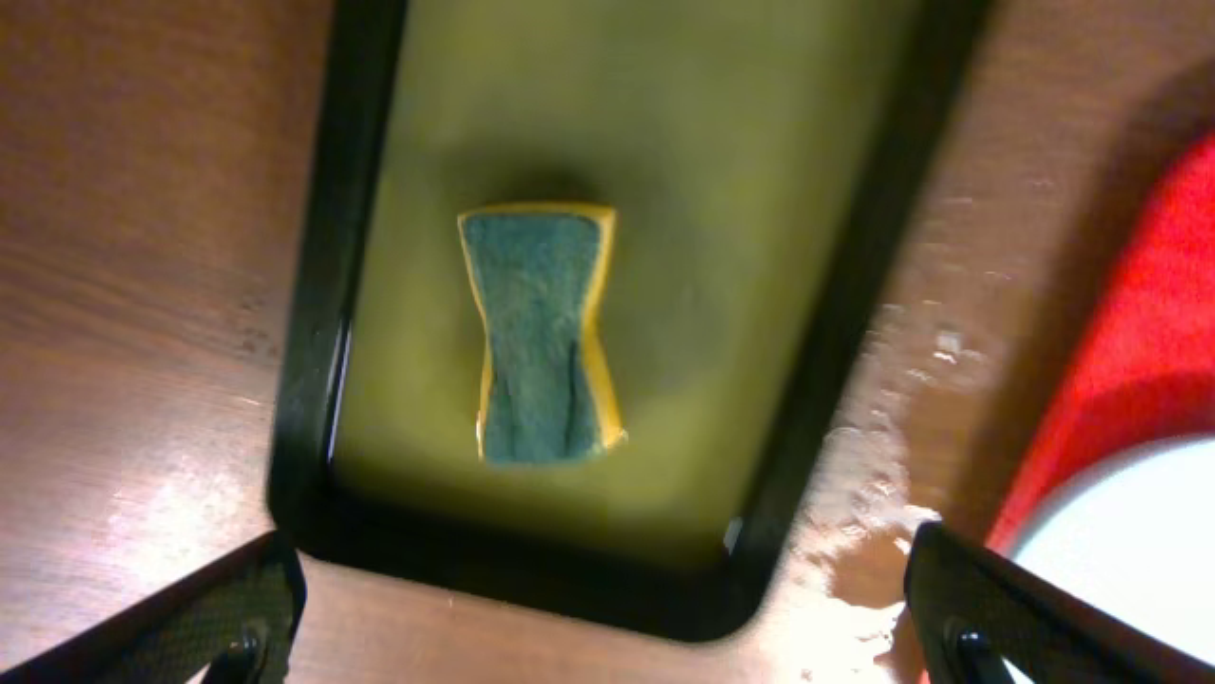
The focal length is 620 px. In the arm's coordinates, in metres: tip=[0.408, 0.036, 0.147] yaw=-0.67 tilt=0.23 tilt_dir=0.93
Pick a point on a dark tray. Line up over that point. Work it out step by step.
Dark tray: at (452, 553)
Spot straight below the gripper: (608, 341)
Offset right in the image ~ -0.063 m
Offset up in the image ~ -0.088 m
Image right, in the arm's axes = (cos(yaw), sin(yaw)) = (cos(-0.67), sin(-0.67)) = (0.784, -0.621)
Image up, in the arm's axes = (-sin(yaw), cos(yaw)) = (0.621, 0.784)
Move = offset right * image right + offset up * image up = -0.063 * (0.784, -0.621) + (-0.088) * (0.621, 0.784) = (-0.104, -0.030) m
New position = tip + move = (0.408, 0.036) + (-0.104, -0.030) = (0.304, 0.006) m
Length of the move = sqrt((-0.104)**2 + (-0.030)**2) = 0.108 m
Lined up to begin with (within 0.02 m)? 0.108 >= 0.02, so no
